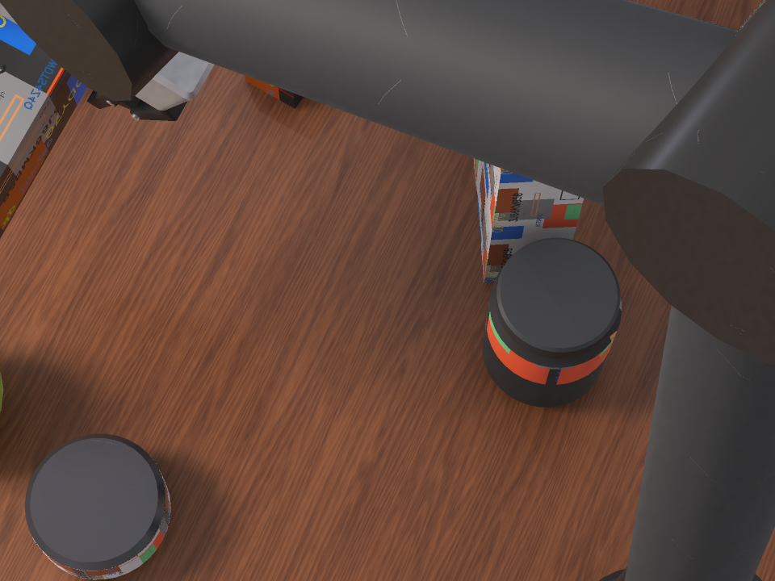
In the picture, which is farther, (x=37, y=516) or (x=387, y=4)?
(x=37, y=516)

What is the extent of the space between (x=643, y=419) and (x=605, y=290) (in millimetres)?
118

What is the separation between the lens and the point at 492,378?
3.398 feet

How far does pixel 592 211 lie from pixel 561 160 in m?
0.640

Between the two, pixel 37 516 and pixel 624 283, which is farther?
pixel 624 283

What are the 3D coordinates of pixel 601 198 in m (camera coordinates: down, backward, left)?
(-0.026, -0.461, -0.061)

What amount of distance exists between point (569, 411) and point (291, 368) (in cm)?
18.0

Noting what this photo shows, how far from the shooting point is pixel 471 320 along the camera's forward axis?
1060mm

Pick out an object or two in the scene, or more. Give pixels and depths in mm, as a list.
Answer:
- can [98,506]: 977 mm

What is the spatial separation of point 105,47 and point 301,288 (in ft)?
1.702

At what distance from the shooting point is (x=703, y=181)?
39.5 centimetres

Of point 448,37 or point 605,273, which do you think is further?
point 605,273

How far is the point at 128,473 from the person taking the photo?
3.232 ft

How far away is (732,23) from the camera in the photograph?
1.144m

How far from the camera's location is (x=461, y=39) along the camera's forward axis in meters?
0.469

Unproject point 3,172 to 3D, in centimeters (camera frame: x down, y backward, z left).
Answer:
(-6.1, -84.3, 19.9)

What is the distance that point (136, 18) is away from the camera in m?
0.556

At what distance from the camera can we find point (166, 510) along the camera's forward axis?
3.245 feet
